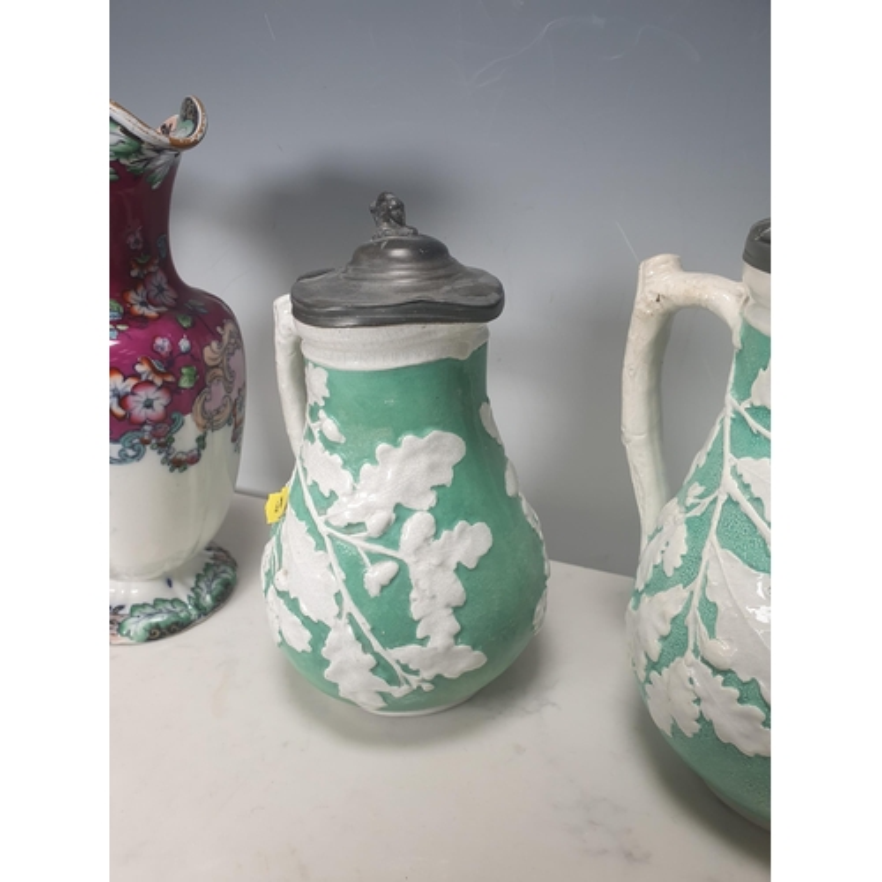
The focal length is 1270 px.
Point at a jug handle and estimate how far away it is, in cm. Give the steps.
Pixel: (650, 357)
Endpoints: (642, 547), (678, 258)
Size in the image = √((678 − 642)² + (547 − 258)²) = 291 px
True size ≈ 11.2 cm
Depth = focal length × true size ÷ size in the image = 1270 × 11.2 ÷ 291 = 48.9 cm
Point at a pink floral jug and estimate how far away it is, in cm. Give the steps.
Pixel: (163, 399)
Endpoints: (152, 129), (173, 632)
Size in the image = √((173 − 152)² + (632 − 129)²) = 503 px
True size ≈ 22.7 cm
Depth = focal length × true size ÷ size in the image = 1270 × 22.7 ÷ 503 = 57.3 cm
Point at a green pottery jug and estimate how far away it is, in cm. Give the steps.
Pixel: (708, 538)
Endpoints: (697, 274), (729, 803)
Size in the image = √((729 − 697)² + (803 − 274)²) = 530 px
True size ≈ 18.4 cm
Depth = focal length × true size ÷ size in the image = 1270 × 18.4 ÷ 530 = 44.1 cm
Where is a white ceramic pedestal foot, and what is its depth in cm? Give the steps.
Pixel: (170, 598)
Endpoints: (110, 628), (235, 567)
Size in the image = √((235 − 110)² + (628 − 567)²) = 139 px
True size ≈ 6.7 cm
Depth = focal length × true size ÷ size in the image = 1270 × 6.7 ÷ 139 = 61.2 cm
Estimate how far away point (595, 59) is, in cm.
56.9
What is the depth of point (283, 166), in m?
0.666
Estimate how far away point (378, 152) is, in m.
0.636
